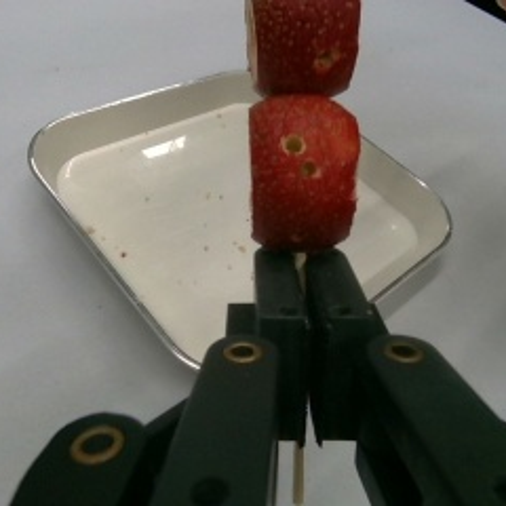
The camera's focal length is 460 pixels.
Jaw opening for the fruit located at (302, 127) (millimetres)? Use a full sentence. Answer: The width across the fruit located at (302, 127) works out to 20 millimetres.
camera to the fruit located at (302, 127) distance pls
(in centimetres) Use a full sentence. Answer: From the viewpoint of this photo, the fruit located at (302, 127) is 8.7 centimetres away.
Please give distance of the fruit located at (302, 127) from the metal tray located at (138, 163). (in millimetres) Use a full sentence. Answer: The Euclidean distance from the fruit located at (302, 127) to the metal tray located at (138, 163) measures 149 millimetres.
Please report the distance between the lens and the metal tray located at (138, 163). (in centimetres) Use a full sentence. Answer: From where the picture was taken, the metal tray located at (138, 163) is about 22.0 centimetres away.
